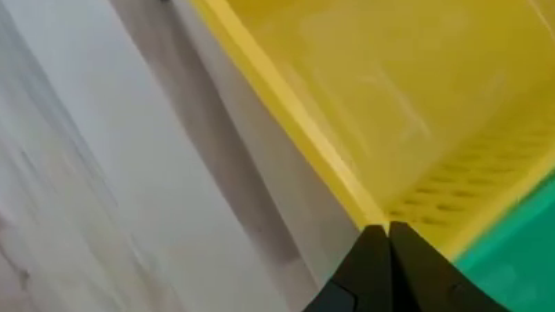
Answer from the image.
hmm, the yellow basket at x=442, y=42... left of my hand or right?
Right.
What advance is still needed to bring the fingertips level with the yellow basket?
13.2 cm.
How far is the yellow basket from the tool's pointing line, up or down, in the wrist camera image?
Up by 3.6 cm.
